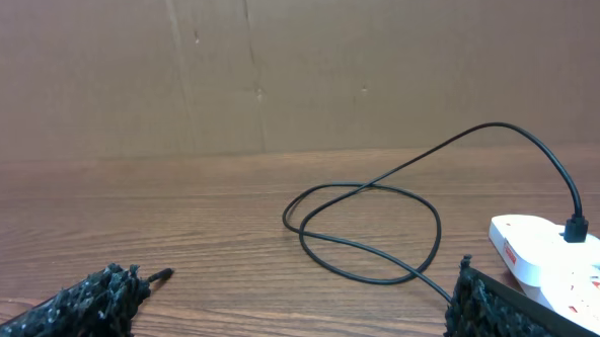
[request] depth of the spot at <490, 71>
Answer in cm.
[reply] Roughly 55.0 cm.
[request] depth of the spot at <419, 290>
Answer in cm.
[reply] Roughly 32.0 cm.
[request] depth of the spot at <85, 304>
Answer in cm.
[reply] Roughly 7.2 cm.
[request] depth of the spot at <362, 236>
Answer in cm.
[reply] Roughly 40.1 cm.
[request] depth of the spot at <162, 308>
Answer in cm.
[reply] Roughly 32.9 cm.
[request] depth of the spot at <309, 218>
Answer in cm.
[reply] Roughly 44.2 cm.
